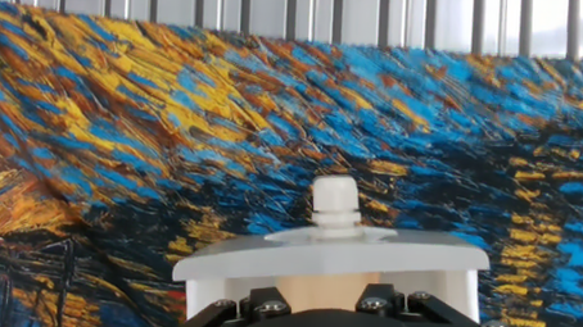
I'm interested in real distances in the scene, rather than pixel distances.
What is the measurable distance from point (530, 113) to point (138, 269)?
363 millimetres

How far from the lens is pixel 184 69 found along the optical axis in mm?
511

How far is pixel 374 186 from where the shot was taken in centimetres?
50.1

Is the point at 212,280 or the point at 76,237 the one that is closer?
the point at 212,280

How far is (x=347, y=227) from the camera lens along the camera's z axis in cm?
33.4

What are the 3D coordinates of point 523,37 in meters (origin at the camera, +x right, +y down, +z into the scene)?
(0.201, -0.109, 0.491)

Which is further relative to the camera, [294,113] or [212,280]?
[294,113]

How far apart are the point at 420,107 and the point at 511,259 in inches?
6.02

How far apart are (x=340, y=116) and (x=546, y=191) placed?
18.9 centimetres

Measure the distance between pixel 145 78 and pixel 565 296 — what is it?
0.408 meters

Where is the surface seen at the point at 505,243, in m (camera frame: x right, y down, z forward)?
(0.184, 0.069, 0.492)

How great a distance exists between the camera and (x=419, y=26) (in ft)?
1.633

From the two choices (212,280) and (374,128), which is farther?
(374,128)

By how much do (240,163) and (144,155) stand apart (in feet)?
0.275

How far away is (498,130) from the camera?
49.2cm

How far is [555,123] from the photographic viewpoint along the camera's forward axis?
488 millimetres

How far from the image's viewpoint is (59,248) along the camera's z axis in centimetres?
51.8

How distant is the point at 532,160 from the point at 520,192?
0.029m

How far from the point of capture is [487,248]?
49.3cm

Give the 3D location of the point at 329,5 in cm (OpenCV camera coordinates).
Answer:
(3.3, -13.8, 50.3)

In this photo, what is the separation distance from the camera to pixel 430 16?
49.7cm
